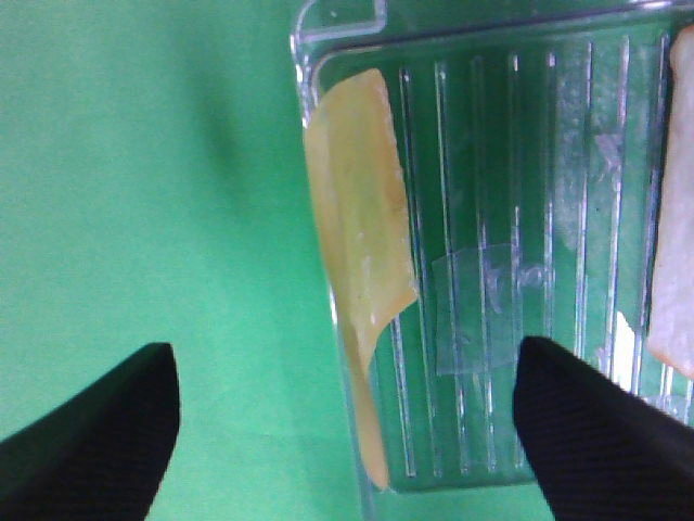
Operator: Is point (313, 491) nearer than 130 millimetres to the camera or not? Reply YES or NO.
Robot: NO.
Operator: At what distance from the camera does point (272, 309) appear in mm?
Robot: 197 millimetres.
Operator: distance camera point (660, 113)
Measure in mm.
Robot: 170 millimetres.
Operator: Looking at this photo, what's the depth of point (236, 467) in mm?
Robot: 222 millimetres.
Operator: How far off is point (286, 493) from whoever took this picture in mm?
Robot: 227 millimetres.
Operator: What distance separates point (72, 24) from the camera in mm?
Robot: 163 millimetres.
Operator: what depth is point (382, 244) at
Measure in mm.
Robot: 172 millimetres.
